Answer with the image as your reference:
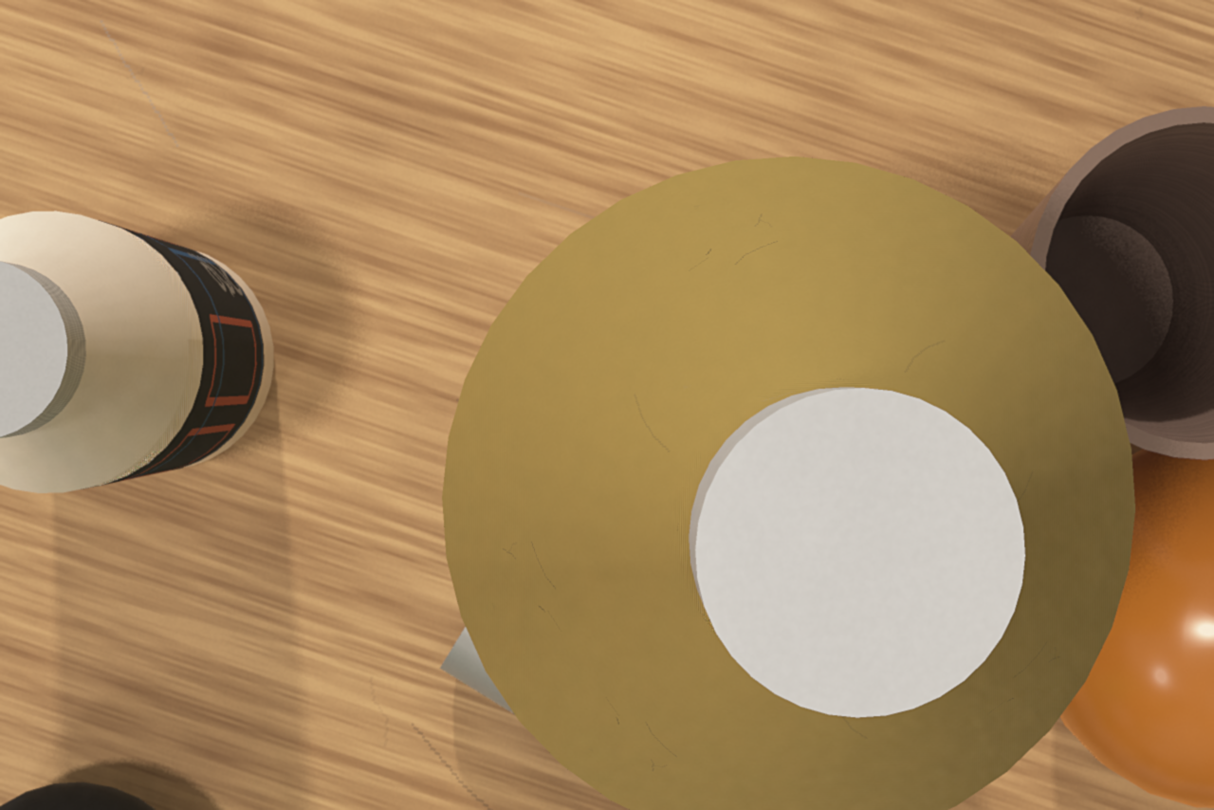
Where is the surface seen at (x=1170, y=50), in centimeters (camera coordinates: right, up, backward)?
(13.1, 8.2, -50.9)

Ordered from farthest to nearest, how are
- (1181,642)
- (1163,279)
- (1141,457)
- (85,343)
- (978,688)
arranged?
(1163,279) > (1141,457) > (1181,642) > (85,343) > (978,688)

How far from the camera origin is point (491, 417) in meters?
0.268

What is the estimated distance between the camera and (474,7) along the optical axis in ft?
1.669

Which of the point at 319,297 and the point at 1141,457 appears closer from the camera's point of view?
the point at 1141,457

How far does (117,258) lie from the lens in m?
0.397

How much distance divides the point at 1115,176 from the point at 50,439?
223mm

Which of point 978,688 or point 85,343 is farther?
point 85,343

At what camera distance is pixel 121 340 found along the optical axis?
387 millimetres

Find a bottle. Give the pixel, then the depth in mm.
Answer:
(788, 495), 199 mm

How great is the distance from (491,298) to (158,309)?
0.123 metres

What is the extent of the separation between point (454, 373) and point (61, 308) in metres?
0.158

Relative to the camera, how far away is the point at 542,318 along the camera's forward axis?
0.877 feet

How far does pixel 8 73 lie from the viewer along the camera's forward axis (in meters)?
0.509

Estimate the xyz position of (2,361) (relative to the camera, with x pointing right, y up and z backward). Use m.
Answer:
(-0.100, 0.007, -0.360)

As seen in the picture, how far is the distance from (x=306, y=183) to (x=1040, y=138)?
6.74 inches

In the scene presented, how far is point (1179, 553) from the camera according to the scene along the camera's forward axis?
442 millimetres

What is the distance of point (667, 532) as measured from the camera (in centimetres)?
22.6
